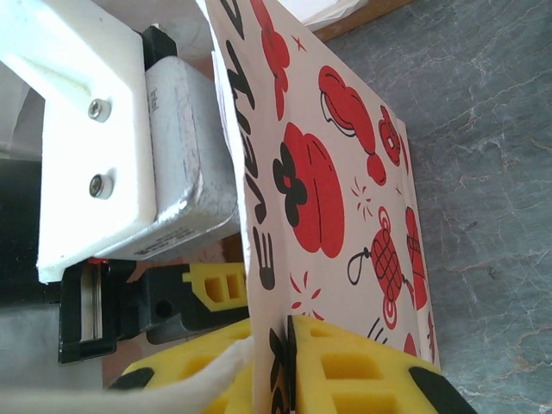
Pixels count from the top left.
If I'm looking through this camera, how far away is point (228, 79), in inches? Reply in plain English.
The camera sees point (228, 79) at a depth of 3 in.
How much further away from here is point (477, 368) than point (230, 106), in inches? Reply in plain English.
Along the optical axis, point (477, 368) is offset behind point (230, 106) by 6 in.
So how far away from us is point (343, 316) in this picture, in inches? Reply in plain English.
Relative to the camera, point (343, 316) sits at a depth of 5 in.
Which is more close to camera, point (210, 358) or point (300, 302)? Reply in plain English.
Looking at point (210, 358) and point (300, 302), what sits nearer the lens is point (210, 358).
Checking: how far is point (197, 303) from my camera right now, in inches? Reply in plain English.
Point (197, 303) appears at a camera distance of 5 in.
